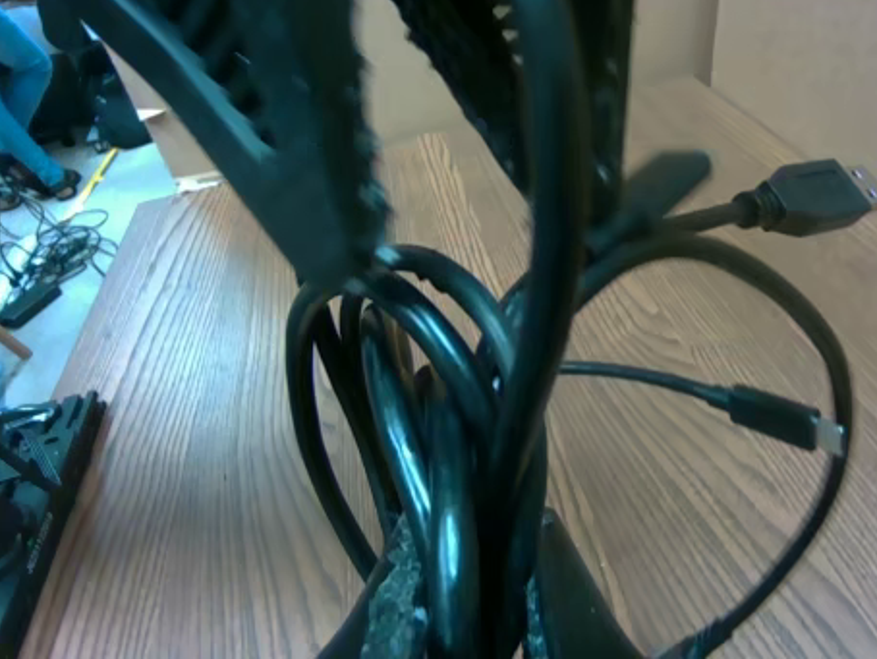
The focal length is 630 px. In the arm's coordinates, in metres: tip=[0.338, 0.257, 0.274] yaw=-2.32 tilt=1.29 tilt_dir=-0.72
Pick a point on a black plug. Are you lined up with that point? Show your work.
Black plug: at (810, 201)
Going straight down, the gripper lands at: (502, 538)
Offset right in the picture ≈ 0.068 m
Offset up in the picture ≈ 0.072 m
Picture right, in the arm's axes = (cos(yaw), sin(yaw)) = (cos(-2.32), sin(-2.32)) = (-0.681, -0.732)
Picture up, in the arm's axes = (-sin(yaw), cos(yaw)) = (0.732, -0.681)
Move = offset right * picture right + offset up * picture up = 0.068 * (-0.681, -0.732) + 0.072 * (0.732, -0.681) = (0.006, -0.099) m
Goal = tip + move = (0.338, 0.257) + (0.006, -0.099) = (0.344, 0.158) m
Distance to move = sqrt(0.006^2 + (-0.099)^2) = 0.099 m
Lined up (within 0.02 m)? 0.099 >= 0.02, so no
